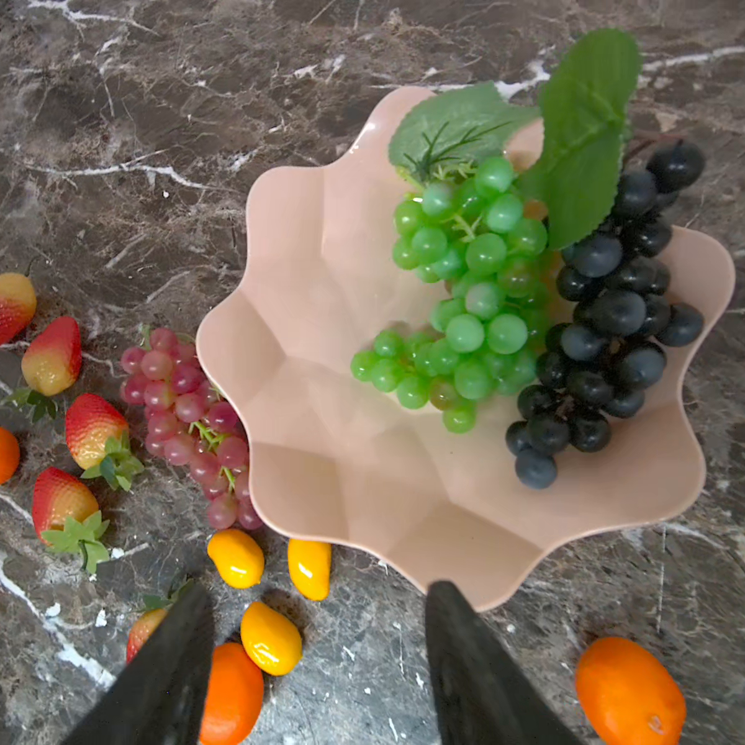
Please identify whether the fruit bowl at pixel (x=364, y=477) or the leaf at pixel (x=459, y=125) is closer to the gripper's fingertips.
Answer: fruit bowl
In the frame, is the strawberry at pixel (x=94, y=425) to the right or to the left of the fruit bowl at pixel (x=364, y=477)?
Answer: left
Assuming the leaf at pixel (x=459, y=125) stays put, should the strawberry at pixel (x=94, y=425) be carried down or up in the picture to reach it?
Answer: up
